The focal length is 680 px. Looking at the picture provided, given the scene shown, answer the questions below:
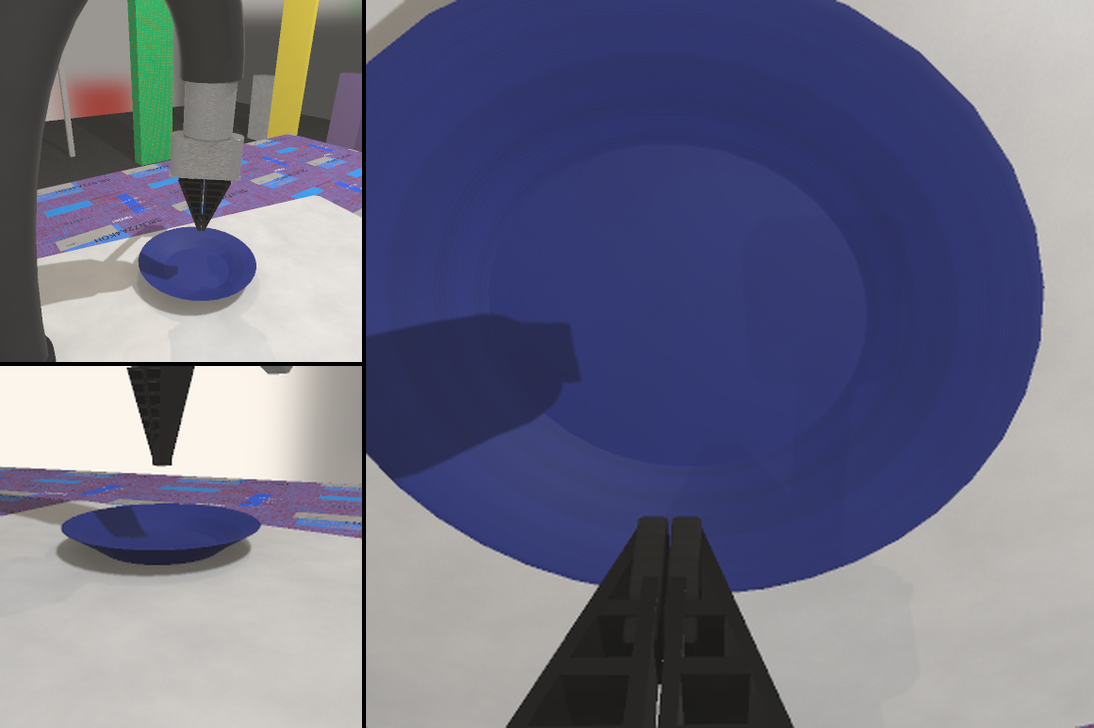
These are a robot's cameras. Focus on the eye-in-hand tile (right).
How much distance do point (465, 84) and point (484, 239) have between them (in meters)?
0.044

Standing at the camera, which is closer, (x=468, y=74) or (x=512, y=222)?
(x=468, y=74)

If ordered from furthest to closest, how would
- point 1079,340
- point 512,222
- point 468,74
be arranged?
point 1079,340 > point 512,222 > point 468,74

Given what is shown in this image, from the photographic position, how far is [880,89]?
140 millimetres

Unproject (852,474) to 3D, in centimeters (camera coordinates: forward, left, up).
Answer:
(21.5, -3.9, -3.5)

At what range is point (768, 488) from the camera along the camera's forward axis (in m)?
0.224

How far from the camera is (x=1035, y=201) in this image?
0.174 m

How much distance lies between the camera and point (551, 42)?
13.8 cm

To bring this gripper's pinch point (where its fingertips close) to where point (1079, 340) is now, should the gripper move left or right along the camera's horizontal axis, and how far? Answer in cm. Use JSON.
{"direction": "right", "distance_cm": 11.5}

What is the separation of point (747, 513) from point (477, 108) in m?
0.145

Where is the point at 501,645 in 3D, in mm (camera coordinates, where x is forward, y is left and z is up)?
(295, 98, -121)

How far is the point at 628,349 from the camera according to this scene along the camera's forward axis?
199 mm

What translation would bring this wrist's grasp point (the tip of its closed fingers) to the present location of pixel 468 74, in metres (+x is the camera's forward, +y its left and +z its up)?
(0.008, 0.042, 0.094)

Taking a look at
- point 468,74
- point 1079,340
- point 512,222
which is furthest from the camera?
point 1079,340

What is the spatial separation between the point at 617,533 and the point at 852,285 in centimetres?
11.4

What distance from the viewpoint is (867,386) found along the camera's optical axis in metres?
0.202

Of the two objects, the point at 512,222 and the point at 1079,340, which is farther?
the point at 1079,340

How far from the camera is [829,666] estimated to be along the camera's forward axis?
30.1 cm

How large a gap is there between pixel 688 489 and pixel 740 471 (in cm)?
1.9

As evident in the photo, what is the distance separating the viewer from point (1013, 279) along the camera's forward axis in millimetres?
162

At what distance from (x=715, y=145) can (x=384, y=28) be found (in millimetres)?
78

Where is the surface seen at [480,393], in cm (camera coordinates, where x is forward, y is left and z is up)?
(20.4, 7.4, -0.9)

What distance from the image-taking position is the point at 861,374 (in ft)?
0.660

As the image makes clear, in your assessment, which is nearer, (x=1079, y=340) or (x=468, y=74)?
(x=468, y=74)

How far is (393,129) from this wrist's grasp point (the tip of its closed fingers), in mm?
105

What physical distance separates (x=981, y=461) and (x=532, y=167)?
5.72 inches
